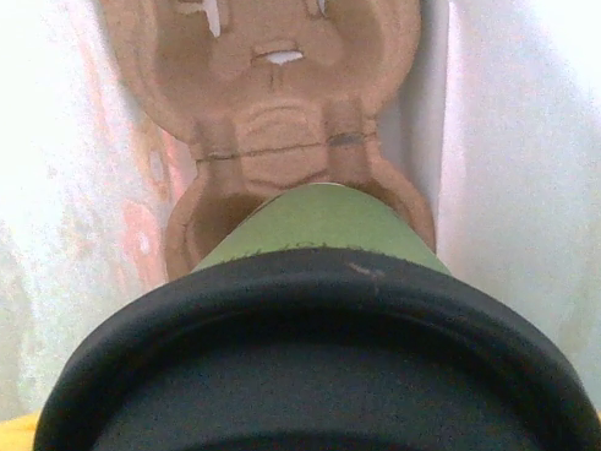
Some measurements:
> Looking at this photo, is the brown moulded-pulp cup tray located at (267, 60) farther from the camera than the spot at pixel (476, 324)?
Yes.
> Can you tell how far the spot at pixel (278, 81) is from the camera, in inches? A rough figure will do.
About 6 in.
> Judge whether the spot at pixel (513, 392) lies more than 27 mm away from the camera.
Yes.
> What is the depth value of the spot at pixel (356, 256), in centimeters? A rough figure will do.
About 7 cm.
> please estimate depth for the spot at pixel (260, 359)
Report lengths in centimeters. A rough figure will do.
About 6 cm.
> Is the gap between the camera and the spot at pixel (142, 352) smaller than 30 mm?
No.
